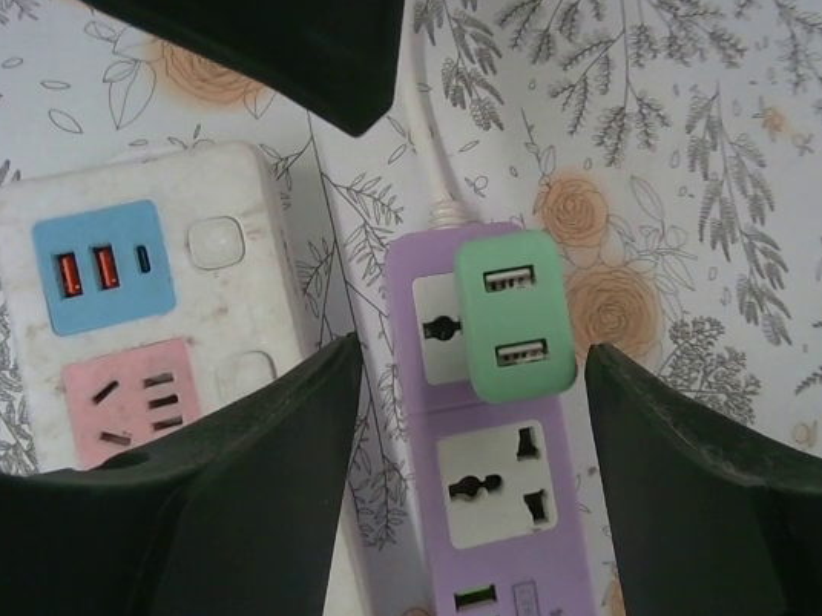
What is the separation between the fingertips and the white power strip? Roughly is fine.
101 mm

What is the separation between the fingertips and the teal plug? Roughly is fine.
14 mm

